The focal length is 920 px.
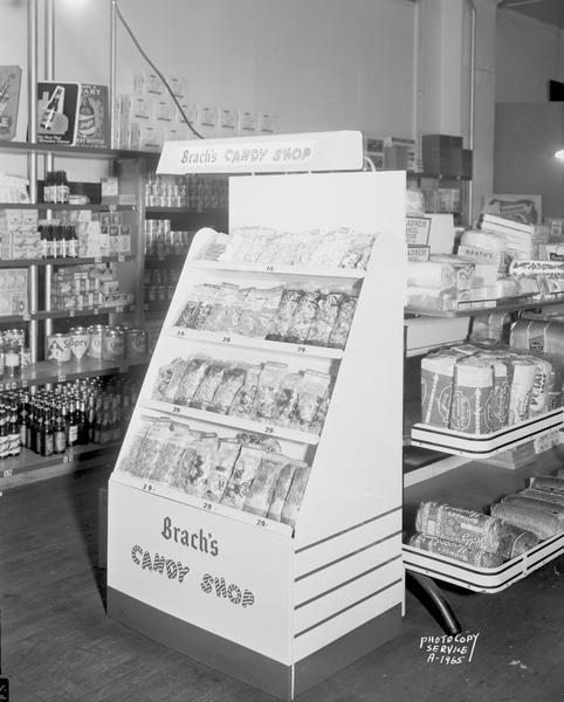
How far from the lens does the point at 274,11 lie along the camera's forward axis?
8.04 m

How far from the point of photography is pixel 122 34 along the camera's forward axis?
686 cm

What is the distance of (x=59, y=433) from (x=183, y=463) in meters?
2.56

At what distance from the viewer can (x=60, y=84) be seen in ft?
19.5

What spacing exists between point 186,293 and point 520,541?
5.64ft

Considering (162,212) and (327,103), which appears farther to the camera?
(327,103)

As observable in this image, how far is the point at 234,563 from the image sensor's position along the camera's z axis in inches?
130

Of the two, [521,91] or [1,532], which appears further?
[521,91]

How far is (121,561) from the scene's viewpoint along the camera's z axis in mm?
3711

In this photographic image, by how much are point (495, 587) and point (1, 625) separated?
2.00 meters

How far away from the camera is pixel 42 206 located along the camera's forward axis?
579 cm

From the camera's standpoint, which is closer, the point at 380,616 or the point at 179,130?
the point at 380,616

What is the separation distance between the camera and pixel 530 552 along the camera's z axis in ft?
12.2

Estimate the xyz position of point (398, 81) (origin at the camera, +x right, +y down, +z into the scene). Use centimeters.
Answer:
(118, -274, 931)

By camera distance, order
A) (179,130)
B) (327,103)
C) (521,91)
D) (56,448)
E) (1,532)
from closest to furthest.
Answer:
(1,532)
(56,448)
(179,130)
(327,103)
(521,91)

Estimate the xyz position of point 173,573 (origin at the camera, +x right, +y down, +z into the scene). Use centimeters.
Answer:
(-41, 85, 351)

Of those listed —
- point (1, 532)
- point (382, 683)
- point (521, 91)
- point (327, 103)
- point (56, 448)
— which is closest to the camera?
point (382, 683)

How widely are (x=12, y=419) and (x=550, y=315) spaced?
326 cm

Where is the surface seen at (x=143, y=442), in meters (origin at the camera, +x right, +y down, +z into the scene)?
(-0.56, 0.37, 3.67)

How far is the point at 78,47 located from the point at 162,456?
4067mm

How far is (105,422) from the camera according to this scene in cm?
616

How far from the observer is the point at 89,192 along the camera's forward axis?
629cm

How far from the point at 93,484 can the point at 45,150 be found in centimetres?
215
